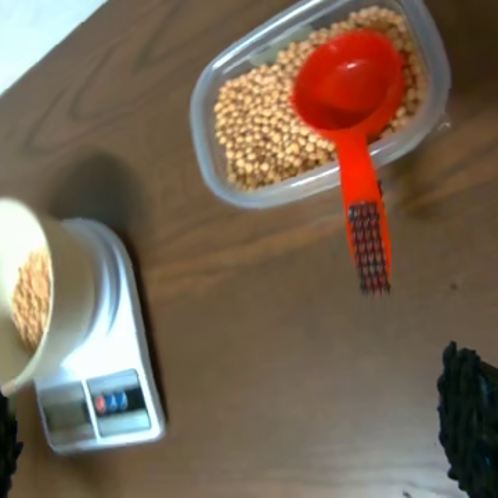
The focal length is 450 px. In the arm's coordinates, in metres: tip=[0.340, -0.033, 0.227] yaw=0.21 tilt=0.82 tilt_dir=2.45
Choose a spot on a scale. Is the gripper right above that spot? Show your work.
Scale: at (98, 396)
Spot straight below the gripper: (415, 358)
Gap right in the image ~ -0.274 m
Gap up in the image ~ -0.045 m
Image right, in the arm's axes = (cos(yaw), sin(yaw)) = (cos(0.21), sin(0.21)) = (0.978, 0.208)
Image up, in the arm's axes = (-sin(yaw), cos(yaw)) = (-0.208, 0.978)
Move = gap right * image right + gap up * image up = -0.274 * (0.978, 0.208) + (-0.045) * (-0.208, 0.978) = (-0.259, -0.101) m
Target = tip + move = (0.340, -0.033) + (-0.259, -0.101) = (0.081, -0.134) m
Distance to move = sqrt((-0.259)**2 + (-0.101)**2) = 0.278 m
Lined up (within 0.02 m)? 0.278 >= 0.02, so no
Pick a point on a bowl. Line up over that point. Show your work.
Bowl: at (7, 233)
Spot straight below the gripper: (415, 358)
Gap right in the image ~ -0.352 m
Gap up in the image ~ 0.110 m
Image right, in the arm's axes = (cos(yaw), sin(yaw)) = (cos(0.21), sin(0.21)) = (0.978, 0.208)
Image up, in the arm's axes = (-sin(yaw), cos(yaw)) = (-0.208, 0.978)
Move = gap right * image right + gap up * image up = -0.352 * (0.978, 0.208) + 0.110 * (-0.208, 0.978) = (-0.367, 0.034) m
Target = tip + move = (0.340, -0.033) + (-0.367, 0.034) = (-0.027, 0.001) m
Distance to move = sqrt((-0.367)**2 + 0.034**2) = 0.369 m
Lined up before moving (within 0.02 m)? 0.369 >= 0.02, so no
